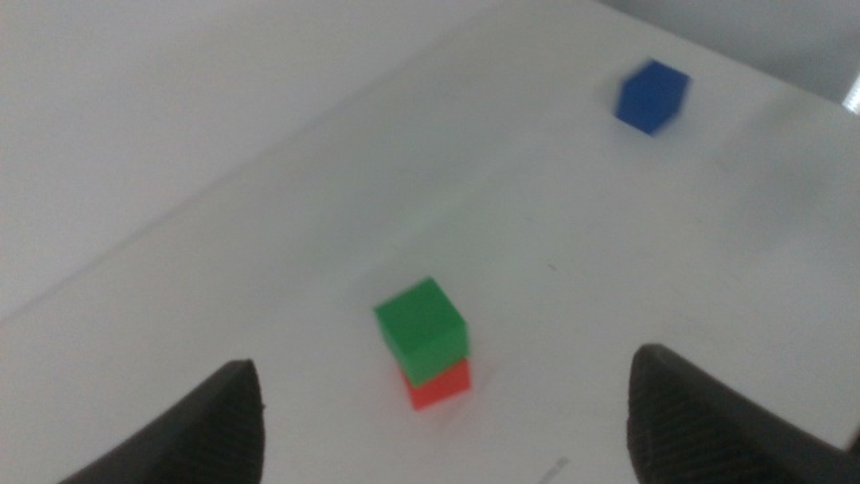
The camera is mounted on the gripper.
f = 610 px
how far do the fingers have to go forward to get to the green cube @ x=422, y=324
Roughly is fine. Looks like 11 in.
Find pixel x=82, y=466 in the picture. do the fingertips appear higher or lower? The fingertips are higher in the picture.
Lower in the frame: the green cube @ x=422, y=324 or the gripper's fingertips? In the frame, the gripper's fingertips appear lower than the green cube @ x=422, y=324.
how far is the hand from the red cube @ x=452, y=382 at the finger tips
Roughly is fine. The red cube @ x=452, y=382 is 15 in away.
